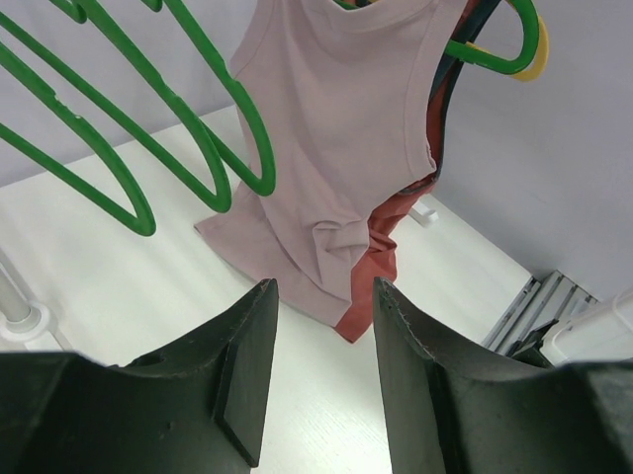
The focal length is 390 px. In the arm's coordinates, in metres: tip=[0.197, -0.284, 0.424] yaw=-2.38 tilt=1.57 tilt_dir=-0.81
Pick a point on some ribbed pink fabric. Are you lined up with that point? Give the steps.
Ribbed pink fabric: pixel (337, 79)
Where the gripper would land if lowered straight down: (254, 469)
Offset right in the picture ≈ 0.034 m
Offset up in the picture ≈ 0.359 m
Picture right, in the arm's axes = (cos(yaw), sin(yaw)) = (cos(-2.38), sin(-2.38)) = (-0.724, -0.690)
Picture up, in the arm's axes = (-sin(yaw), cos(yaw)) = (0.690, -0.724)
Move = offset right × picture right + offset up × picture up = 0.034 × (-0.724, -0.690) + 0.359 × (0.690, -0.724) = (0.223, -0.283) m
New position = tip + move = (0.197, -0.284) + (0.223, -0.283) = (0.420, -0.567) m
Length of the move = √(0.223² + (-0.283)²) = 0.360 m
Lined up (within 0.02 m)? 0.360 ≥ 0.02, so no
